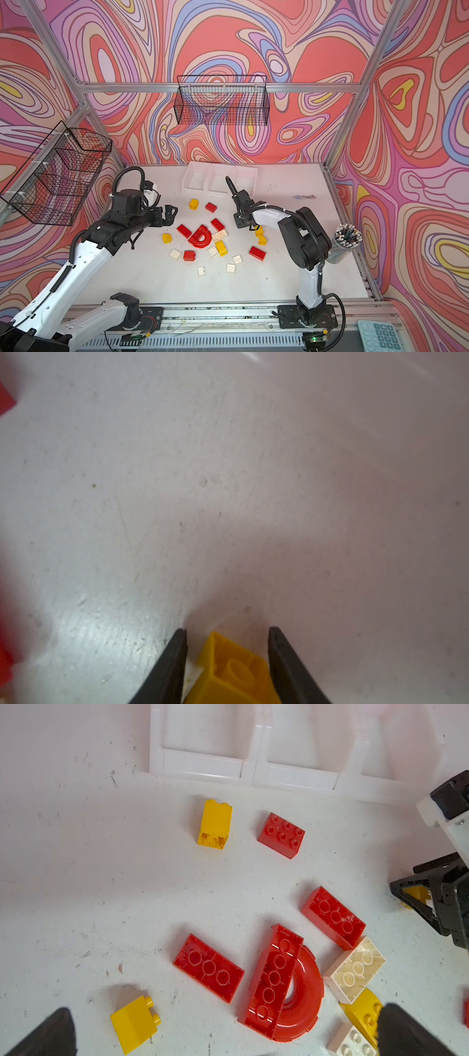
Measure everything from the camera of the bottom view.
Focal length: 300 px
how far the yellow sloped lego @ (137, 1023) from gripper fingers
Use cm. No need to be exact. Approx. 20 centimetres.
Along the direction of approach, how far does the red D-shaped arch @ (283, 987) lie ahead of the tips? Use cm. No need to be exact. Approx. 15 centimetres.
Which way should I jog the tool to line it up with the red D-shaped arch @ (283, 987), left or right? Right.
